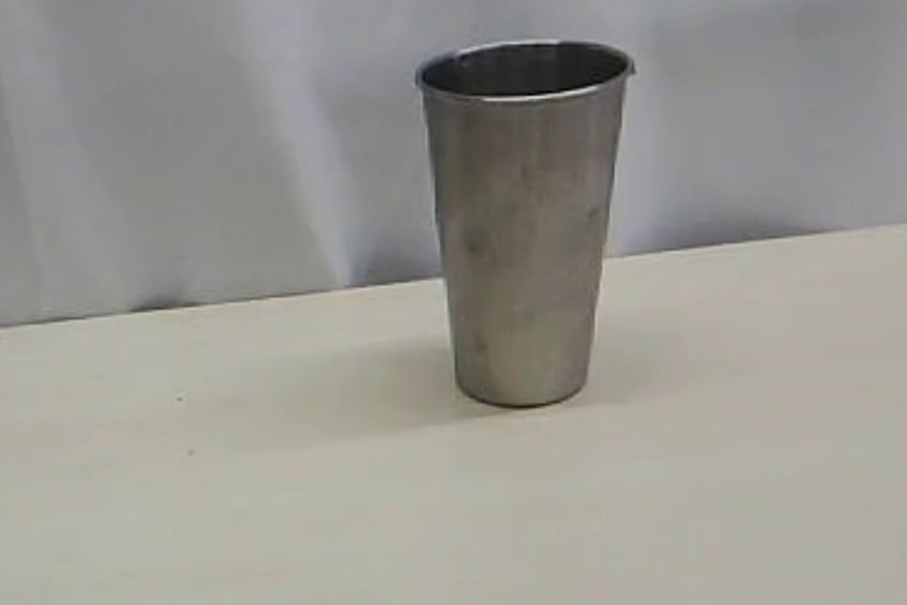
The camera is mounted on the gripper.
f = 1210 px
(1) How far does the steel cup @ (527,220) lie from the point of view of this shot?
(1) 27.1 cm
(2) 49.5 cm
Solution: 2
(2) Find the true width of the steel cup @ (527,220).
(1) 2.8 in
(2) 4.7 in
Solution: 1
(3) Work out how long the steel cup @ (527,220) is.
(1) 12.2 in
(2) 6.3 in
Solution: 2
